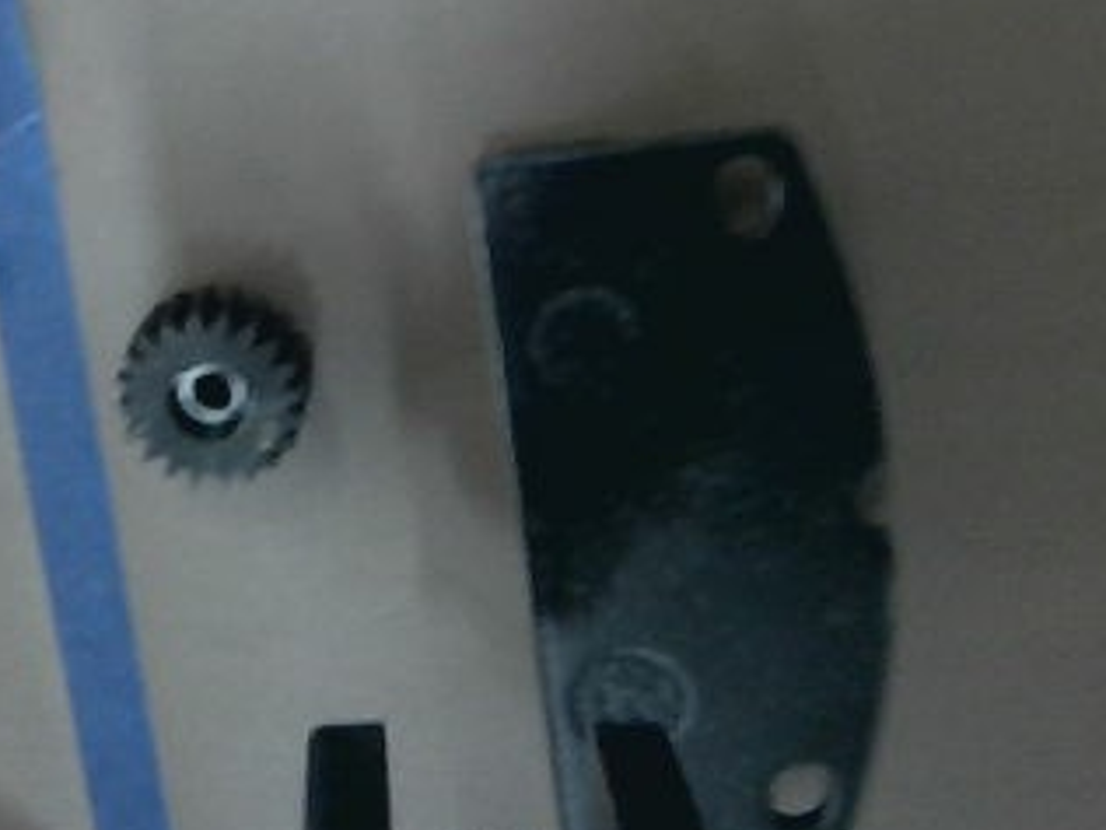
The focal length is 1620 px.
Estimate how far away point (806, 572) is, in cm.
18.5
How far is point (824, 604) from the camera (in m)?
0.186
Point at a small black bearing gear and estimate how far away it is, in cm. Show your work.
Location: (215, 379)
Opposite edges: (120, 383), (309, 383)
Apparent size = 309 - 120 = 189 px
Physical size ~ 2.1 cm
Distance from the camera = focal length * physical size / apparent size = 1620 * 2.1 / 189 = 18.0 cm
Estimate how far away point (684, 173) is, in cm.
17.2
